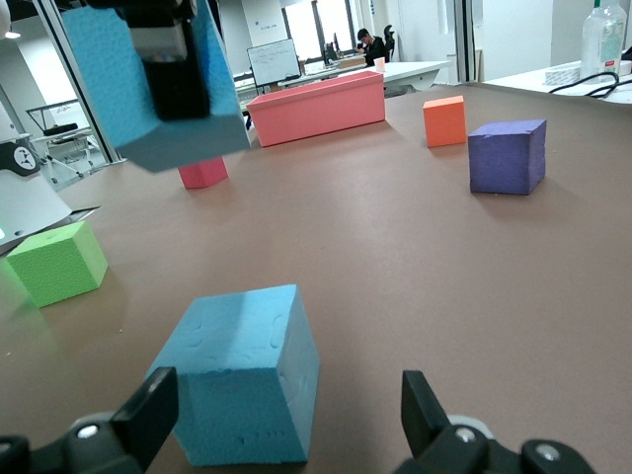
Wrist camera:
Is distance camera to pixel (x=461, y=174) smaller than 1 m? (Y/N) Y
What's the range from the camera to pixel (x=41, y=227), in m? I'd estimate 0.633 m.
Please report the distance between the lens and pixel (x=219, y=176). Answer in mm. Somewhere near 714 mm.
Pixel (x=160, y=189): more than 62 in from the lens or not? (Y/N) N
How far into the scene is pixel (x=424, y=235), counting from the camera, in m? Somewhere near 0.351 m.
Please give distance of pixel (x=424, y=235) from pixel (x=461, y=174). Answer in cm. Somewhere around 16.8 cm.
